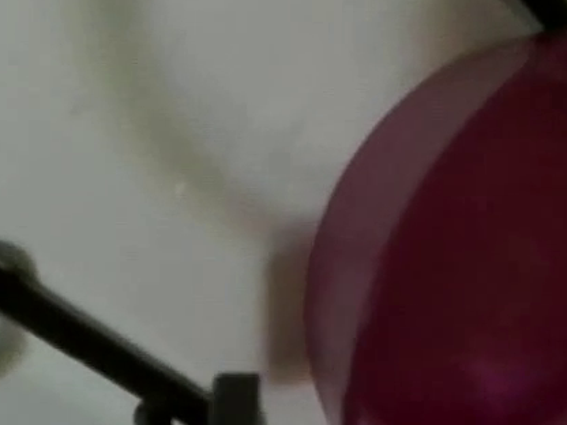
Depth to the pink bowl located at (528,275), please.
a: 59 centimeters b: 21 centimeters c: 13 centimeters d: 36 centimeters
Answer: b
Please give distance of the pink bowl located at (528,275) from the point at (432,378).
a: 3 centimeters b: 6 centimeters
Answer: a
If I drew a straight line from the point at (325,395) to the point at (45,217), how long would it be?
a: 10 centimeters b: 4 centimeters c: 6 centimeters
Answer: c
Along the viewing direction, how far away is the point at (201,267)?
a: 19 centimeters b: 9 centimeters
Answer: a
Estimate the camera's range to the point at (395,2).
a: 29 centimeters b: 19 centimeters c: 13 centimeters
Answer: b
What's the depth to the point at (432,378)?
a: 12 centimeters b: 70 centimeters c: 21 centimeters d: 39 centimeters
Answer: c
